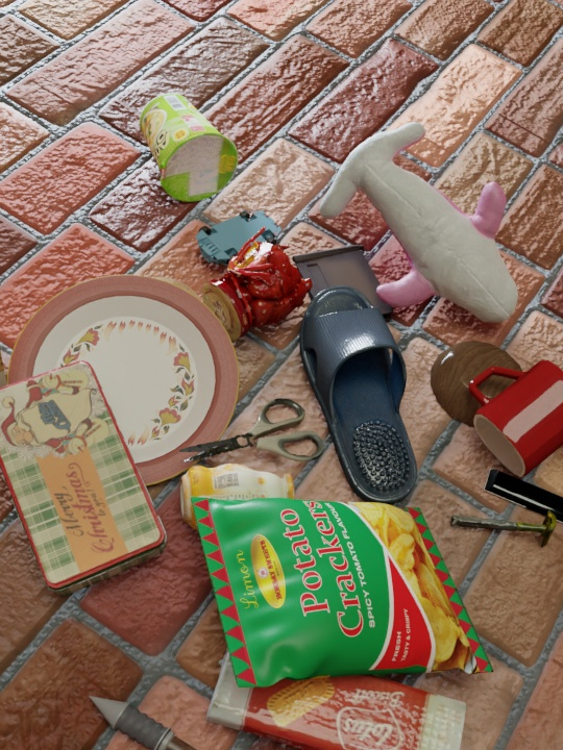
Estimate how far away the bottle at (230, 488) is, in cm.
93.3
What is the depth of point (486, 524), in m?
0.983
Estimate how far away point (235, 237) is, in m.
1.115
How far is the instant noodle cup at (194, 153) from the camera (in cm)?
115.7
